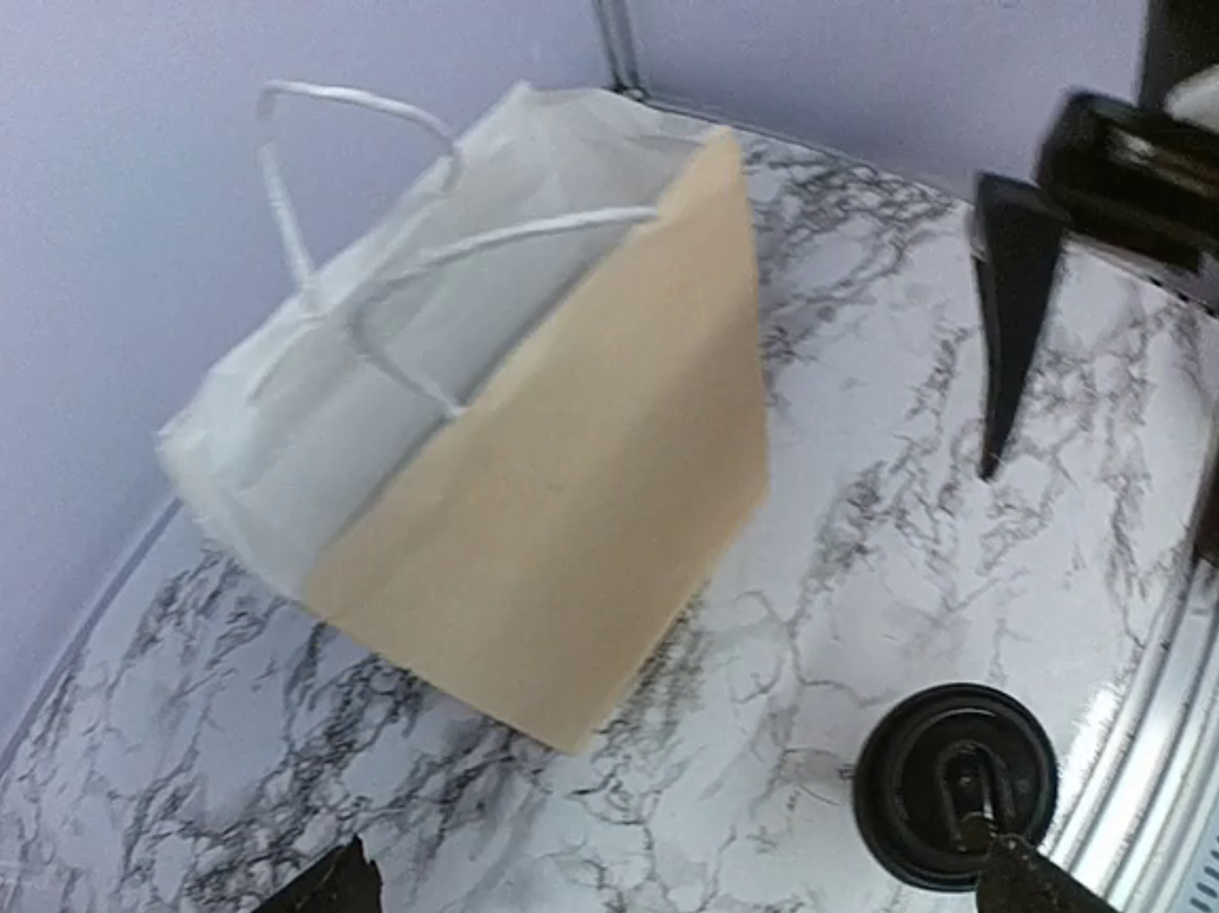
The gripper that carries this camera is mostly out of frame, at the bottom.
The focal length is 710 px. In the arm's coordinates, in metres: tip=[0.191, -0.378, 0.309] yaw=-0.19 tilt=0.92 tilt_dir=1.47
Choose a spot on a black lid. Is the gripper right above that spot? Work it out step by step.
Black lid: pixel (955, 787)
Where the gripper would land: (746, 871)
Error right in the image ≈ 0.087 m
Error up in the image ≈ 0.027 m
Image right, in the arm's axes = (cos(yaw), sin(yaw)) = (cos(-0.19), sin(-0.19)) = (0.982, -0.189)
Image up, in the arm's axes = (-sin(yaw), cos(yaw)) = (0.189, 0.982)
Move = error right × image right + error up × image up = 0.087 × (0.982, -0.189) + 0.027 × (0.189, 0.982) = (0.091, 0.010) m
Target = tip + move = (0.191, -0.378) + (0.091, 0.010) = (0.282, -0.368) m
Length of the move = √(0.091² + 0.010²) = 0.092 m
Lined up (within 0.02 m)? 0.092 ≥ 0.02, so no
